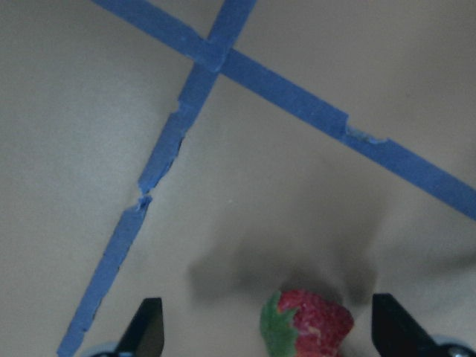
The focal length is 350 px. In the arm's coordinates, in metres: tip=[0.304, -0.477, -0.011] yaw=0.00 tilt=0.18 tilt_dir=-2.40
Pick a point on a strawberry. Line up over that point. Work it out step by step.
Strawberry: at (301, 325)
Where the gripper would land: (265, 303)
Offset right in the image ≈ 0.015 m
Offset up in the image ≈ 0.012 m, ignoring height (the point only appears below the landing spot because of the viewpoint)
Image right, in the arm's axes = (cos(yaw), sin(yaw)) = (cos(0.00), sin(0.00)) = (1.000, 0.000)
Image up, in the arm's axes = (-sin(yaw), cos(yaw)) = (0.000, 1.000)
Move = offset right · image right + offset up · image up = 0.015 · (1.000, 0.000) + 0.012 · (0.000, 1.000) = (0.015, 0.012) m
New position = tip + move = (0.304, -0.477) + (0.015, 0.012) = (0.319, -0.465) m
Length of the move = √(0.015² + 0.012²) = 0.019 m
Lined up to begin with (within 0.02 m)? 0.019 < 0.02, so yes
